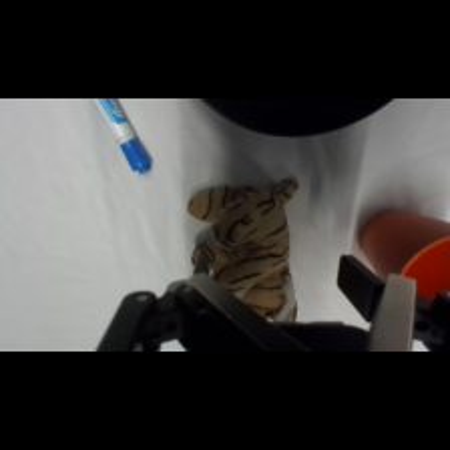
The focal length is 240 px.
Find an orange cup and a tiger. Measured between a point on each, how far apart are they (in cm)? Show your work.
Orange cup: at (402, 242), depth: about 17.7 cm
Tiger: at (246, 250), depth: about 20.6 cm
Offset across the image: about 11.2 cm
Depth offset = 20.6 - 17.7 = 2.9 cm
Distance = sqrt(offset across the image^2 + depth offset^2) = sqrt(11.2^2 + 2.9^2) = 11.6 cm
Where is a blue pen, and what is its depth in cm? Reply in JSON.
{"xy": [109, 109], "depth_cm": 19.8}
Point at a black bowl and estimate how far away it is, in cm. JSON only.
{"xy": [292, 117], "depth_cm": 17.3}
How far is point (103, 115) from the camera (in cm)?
20.1
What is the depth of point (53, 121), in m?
0.22
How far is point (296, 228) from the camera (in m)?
0.24
